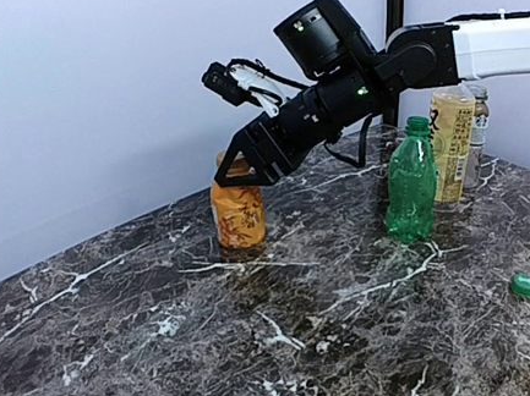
the green bottle seen at (411, 164) distance from the green cap seen at (524, 285): 7.6 inches
the green bottle width estimate: 2.3 inches
distance camera to the green bottle: 18.6 inches
